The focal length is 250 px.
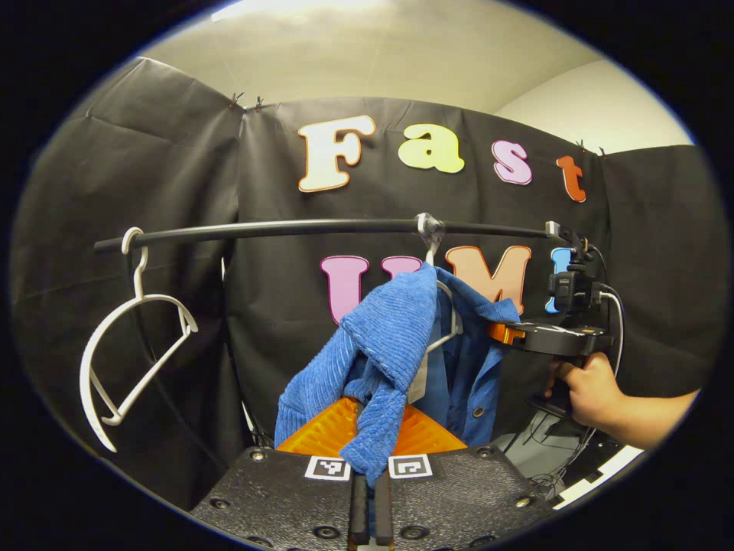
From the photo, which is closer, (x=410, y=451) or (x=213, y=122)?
(x=410, y=451)

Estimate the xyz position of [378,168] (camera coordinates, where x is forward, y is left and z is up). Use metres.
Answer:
(0.699, -0.036, 0.379)

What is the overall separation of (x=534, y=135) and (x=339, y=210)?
936 millimetres

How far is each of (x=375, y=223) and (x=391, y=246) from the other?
0.444 metres

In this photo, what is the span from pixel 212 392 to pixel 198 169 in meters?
0.780

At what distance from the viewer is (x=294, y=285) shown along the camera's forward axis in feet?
2.313

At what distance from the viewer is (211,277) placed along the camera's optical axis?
603 mm

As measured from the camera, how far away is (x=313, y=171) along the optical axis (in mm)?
694

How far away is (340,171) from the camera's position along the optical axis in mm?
697

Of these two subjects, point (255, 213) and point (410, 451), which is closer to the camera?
point (410, 451)

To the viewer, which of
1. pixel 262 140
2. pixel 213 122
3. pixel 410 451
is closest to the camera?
pixel 410 451

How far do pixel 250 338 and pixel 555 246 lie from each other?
1.137 metres

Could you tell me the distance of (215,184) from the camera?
586mm

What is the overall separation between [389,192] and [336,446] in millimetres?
733

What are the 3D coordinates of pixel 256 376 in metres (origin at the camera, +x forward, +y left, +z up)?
(0.706, 0.377, -0.386)

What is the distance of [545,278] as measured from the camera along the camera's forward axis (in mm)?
730

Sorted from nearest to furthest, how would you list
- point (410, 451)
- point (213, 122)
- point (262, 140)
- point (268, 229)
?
point (410, 451)
point (268, 229)
point (213, 122)
point (262, 140)

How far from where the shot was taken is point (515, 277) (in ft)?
2.436

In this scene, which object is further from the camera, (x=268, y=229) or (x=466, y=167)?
(x=466, y=167)

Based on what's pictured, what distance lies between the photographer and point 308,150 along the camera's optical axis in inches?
26.99

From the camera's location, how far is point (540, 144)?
0.704m

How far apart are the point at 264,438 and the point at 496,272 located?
3.776ft

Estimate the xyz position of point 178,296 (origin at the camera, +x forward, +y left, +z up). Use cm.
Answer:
(48.2, 47.7, -5.7)
